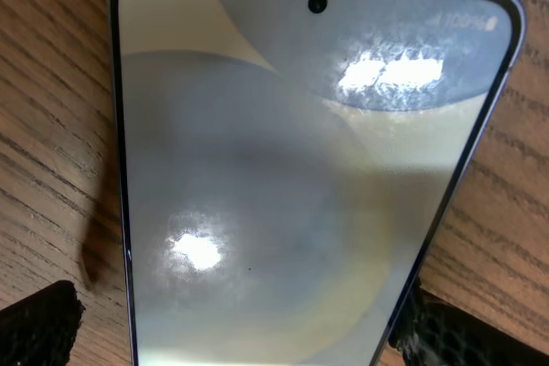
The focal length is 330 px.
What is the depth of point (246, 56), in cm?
6.9
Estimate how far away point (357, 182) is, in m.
0.081
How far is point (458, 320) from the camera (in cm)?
7.1
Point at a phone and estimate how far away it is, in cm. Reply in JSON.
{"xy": [304, 107], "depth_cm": 7.3}
